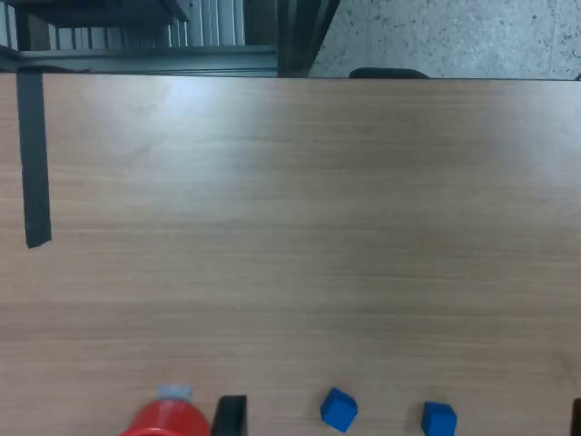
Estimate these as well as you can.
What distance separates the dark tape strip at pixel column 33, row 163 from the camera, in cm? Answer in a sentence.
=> In this image, the depth of the dark tape strip at pixel column 33, row 163 is roughly 50.6 centimeters.
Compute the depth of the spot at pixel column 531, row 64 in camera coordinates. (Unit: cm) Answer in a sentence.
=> From the lens, the spot at pixel column 531, row 64 is about 126.3 centimeters away.
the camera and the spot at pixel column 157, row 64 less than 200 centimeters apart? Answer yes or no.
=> Yes
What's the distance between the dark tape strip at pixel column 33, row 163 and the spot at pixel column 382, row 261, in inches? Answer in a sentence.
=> The Euclidean distance from the dark tape strip at pixel column 33, row 163 to the spot at pixel column 382, row 261 measures 13.1 inches.
